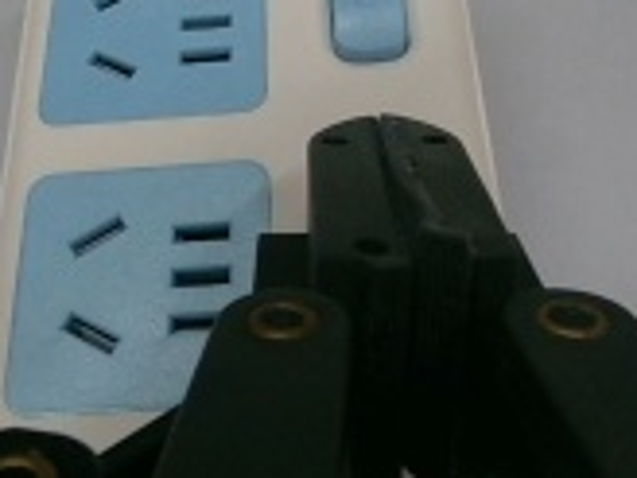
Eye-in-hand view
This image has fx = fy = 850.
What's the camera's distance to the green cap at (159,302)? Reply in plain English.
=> This image doesn't seem to have a green cap in it.
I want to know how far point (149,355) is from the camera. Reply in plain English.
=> From where the picture was taken, point (149,355) is about 11 cm away.
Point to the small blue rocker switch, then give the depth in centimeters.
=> (367,9), 13 cm
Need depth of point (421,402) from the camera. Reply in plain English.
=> The estimated depth of point (421,402) from the camera is 8 cm.
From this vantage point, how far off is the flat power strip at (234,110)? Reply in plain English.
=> The camera is separated from the flat power strip at (234,110) by 12 cm.
